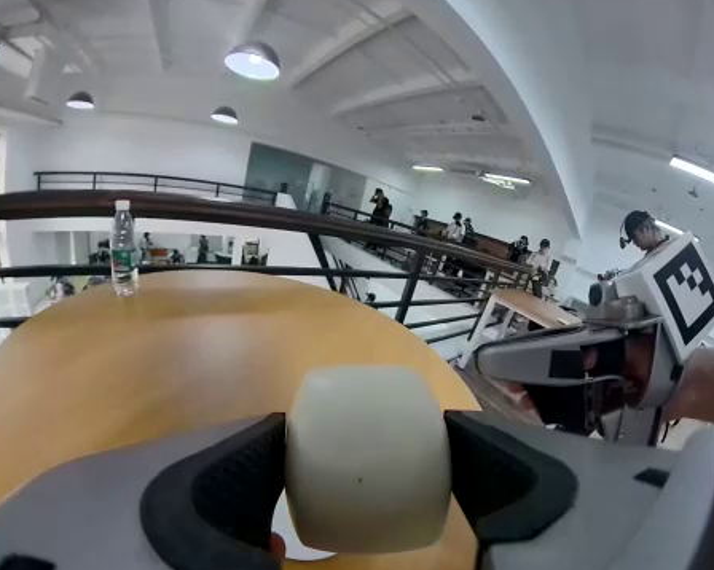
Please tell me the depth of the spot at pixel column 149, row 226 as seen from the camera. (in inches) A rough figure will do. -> 168 inches.
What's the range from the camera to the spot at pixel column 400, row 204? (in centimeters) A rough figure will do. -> 722 centimeters.
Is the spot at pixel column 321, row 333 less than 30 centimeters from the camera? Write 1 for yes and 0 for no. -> 0
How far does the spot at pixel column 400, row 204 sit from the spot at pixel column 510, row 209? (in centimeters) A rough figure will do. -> 320 centimeters.
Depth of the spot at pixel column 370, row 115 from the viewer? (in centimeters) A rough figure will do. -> 569 centimeters.
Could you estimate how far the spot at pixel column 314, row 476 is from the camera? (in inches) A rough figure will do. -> 3 inches.
